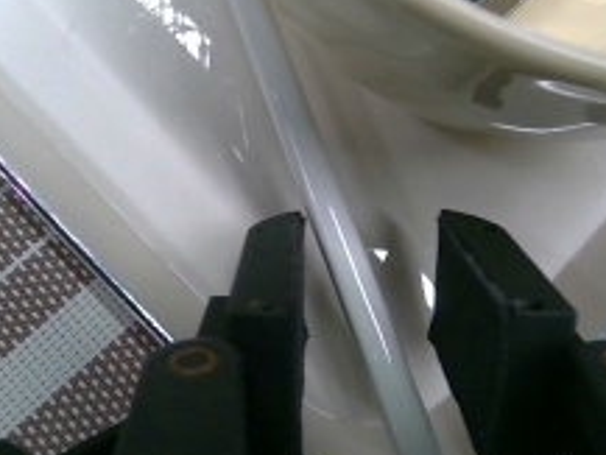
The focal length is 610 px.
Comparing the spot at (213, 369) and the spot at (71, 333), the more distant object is the spot at (71, 333).
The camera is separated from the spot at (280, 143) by 0.121 m.
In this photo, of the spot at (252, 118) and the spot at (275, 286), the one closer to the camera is the spot at (275, 286).
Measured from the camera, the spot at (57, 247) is 0.117 m away.
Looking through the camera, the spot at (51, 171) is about 0.116 m away.
